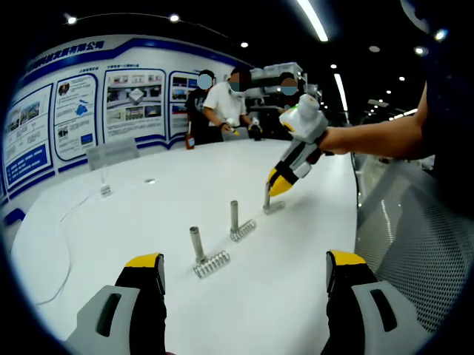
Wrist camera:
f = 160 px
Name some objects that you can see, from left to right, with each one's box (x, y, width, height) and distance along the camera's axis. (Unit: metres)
1. blue white poster: [103, 69, 62, 74], 1.571 m
2. blue white poster: [168, 71, 30, 68], 2.025 m
3. brown bottle: [185, 121, 10, 28], 1.070 m
4. metal cylinder: [190, 226, 17, 37], 0.173 m
5. metal spring: [193, 251, 37, 27], 0.196 m
6. gray mesh chair: [222, 127, 27, 14], 1.675 m
7. metal spring: [230, 220, 26, 23], 0.262 m
8. metal cylinder: [230, 200, 8, 32], 0.247 m
9. metal cylinder: [264, 183, 6, 26], 0.326 m

